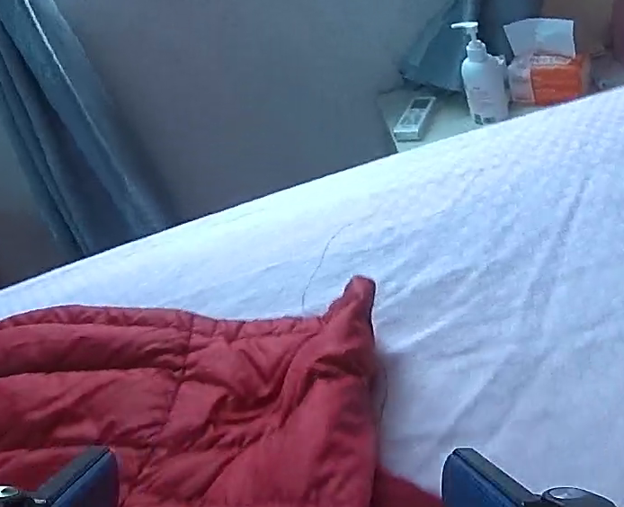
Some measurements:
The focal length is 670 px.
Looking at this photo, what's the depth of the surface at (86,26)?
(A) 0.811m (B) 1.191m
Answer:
(B) 1.191m
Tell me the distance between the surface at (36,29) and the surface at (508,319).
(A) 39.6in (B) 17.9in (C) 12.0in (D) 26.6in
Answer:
(A) 39.6in
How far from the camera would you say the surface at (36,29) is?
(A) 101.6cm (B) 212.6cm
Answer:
(A) 101.6cm
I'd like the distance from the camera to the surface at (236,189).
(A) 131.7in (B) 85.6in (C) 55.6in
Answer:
(C) 55.6in
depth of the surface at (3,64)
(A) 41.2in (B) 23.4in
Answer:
(A) 41.2in
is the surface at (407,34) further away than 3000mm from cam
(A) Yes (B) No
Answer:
(B) No
